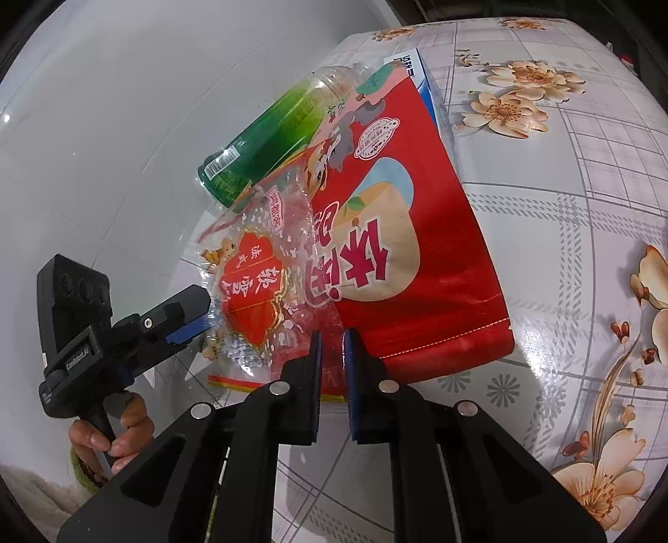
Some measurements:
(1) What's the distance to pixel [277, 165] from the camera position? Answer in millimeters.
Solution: In this image, the depth of pixel [277, 165] is roughly 194 mm.
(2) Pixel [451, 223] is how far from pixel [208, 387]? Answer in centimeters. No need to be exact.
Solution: Measured point to point, pixel [208, 387] and pixel [451, 223] are 20 cm apart.
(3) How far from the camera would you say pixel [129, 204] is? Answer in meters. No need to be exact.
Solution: In camera coordinates, pixel [129, 204] has a depth of 0.25 m.
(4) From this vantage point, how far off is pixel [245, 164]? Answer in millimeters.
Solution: From where the picture was taken, pixel [245, 164] is about 185 mm away.
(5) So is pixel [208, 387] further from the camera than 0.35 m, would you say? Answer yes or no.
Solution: No.
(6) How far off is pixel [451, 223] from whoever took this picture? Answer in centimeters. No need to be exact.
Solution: From the lens, pixel [451, 223] is about 8 cm away.
